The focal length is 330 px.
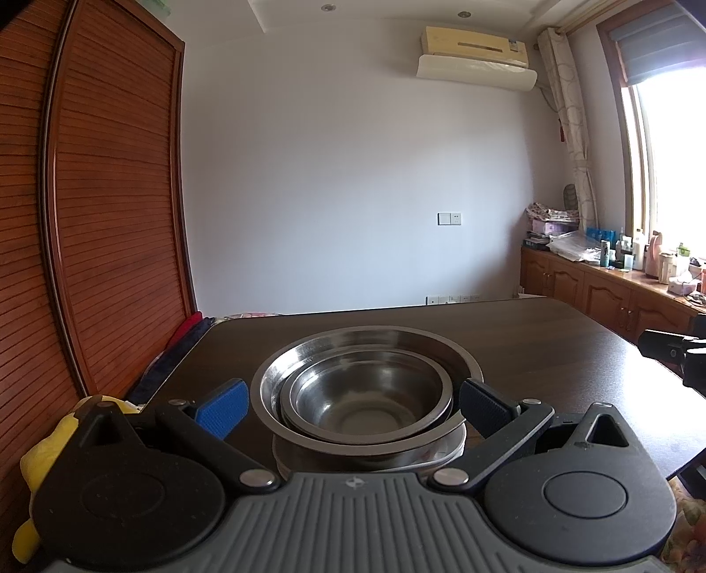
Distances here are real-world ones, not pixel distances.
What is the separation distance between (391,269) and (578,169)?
1617mm

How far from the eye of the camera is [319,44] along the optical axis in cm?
193.3

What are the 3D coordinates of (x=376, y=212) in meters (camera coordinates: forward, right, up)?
(2.306, 0.151, 0.662)

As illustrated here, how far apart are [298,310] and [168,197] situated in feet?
4.846

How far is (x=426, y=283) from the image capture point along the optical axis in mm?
2439

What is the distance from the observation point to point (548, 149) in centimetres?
208.2

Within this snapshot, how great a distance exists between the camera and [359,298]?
2488 millimetres

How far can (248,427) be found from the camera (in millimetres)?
298

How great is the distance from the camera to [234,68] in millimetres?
1984

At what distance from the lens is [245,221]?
234.1 centimetres

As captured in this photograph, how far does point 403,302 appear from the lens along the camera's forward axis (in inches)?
97.88

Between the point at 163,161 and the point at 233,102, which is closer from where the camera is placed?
the point at 163,161

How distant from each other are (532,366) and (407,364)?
0.619 ft

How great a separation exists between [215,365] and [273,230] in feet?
6.826

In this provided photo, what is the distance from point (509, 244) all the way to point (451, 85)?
1.342 m

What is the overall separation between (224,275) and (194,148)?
109.2cm

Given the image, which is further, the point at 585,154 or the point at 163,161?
the point at 585,154

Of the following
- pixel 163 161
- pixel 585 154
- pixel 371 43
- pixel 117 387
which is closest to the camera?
pixel 117 387

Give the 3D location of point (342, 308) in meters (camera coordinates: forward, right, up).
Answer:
(2.515, -0.100, -0.048)

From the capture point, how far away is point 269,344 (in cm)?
48.2

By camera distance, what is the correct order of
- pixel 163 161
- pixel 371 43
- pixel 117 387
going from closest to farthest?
pixel 117 387
pixel 163 161
pixel 371 43

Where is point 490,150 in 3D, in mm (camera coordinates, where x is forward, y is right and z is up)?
(2132, 1033, 1166)
